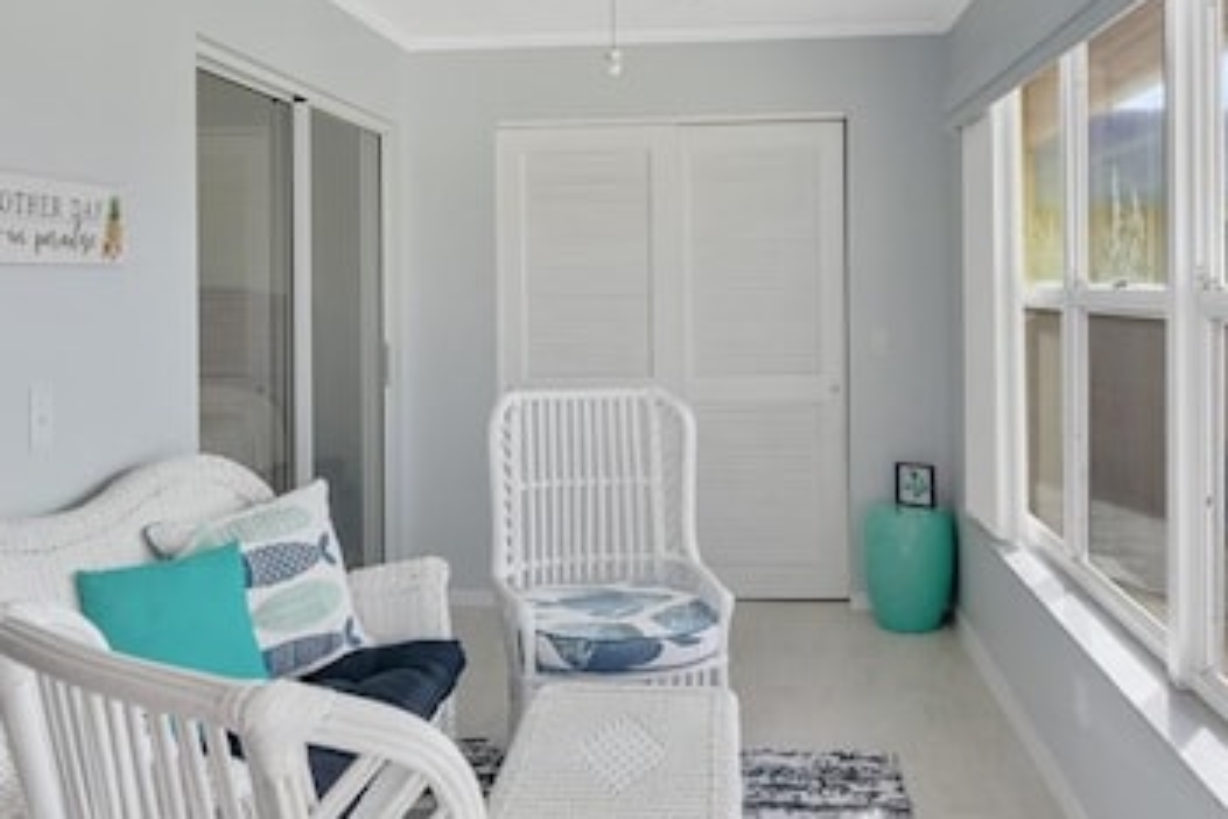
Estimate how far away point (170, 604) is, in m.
2.072
